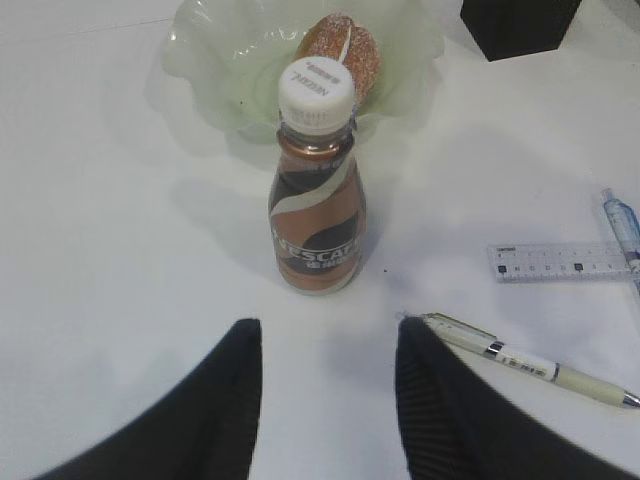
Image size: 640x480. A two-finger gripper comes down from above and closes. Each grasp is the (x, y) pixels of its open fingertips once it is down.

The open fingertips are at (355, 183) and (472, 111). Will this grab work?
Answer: No

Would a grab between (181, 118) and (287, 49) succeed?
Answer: No

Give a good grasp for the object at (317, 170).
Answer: [[252, 147], [382, 145]]

